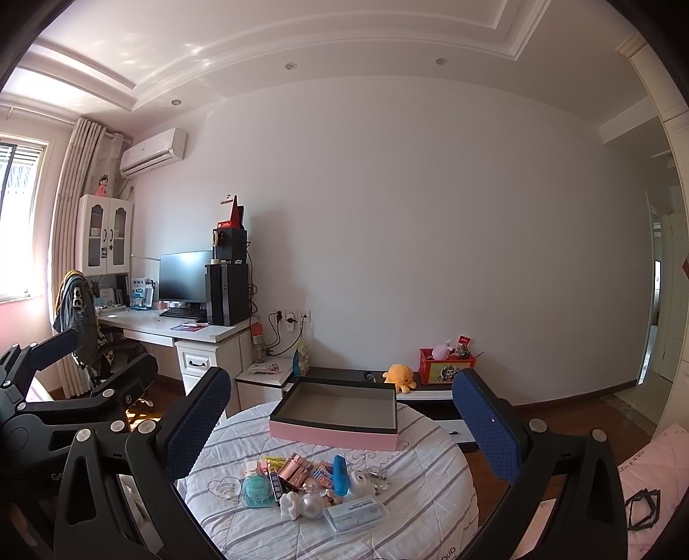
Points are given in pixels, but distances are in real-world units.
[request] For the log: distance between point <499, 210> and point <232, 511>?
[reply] 201.4 cm.
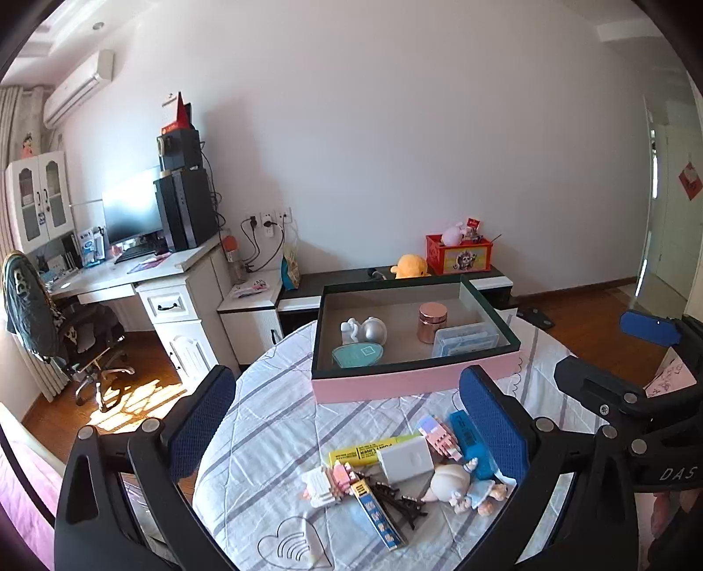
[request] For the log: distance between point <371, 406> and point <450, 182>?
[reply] 139.7 cm.
